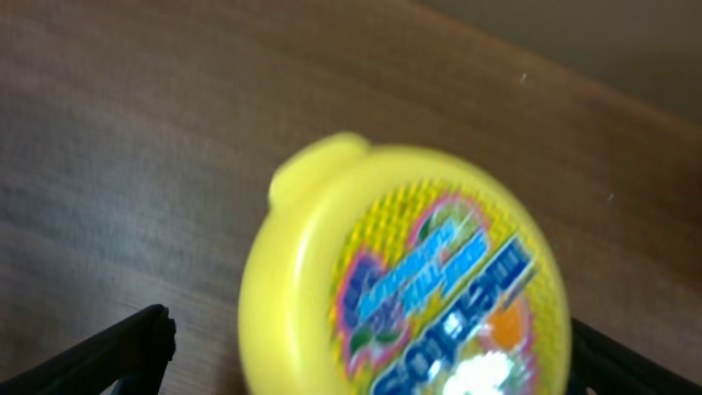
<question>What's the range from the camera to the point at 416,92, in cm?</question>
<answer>21.6 centimeters.</answer>
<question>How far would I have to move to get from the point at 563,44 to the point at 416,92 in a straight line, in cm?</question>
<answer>The distance is about 13.6 centimeters.</answer>
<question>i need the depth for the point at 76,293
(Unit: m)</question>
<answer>About 0.130 meters from the camera.</answer>
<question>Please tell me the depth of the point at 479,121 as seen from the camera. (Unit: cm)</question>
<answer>21.5 centimeters or so.</answer>
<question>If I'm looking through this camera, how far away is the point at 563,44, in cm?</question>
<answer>It's about 26.2 centimeters away.</answer>
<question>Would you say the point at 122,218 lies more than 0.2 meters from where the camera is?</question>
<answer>No.</answer>
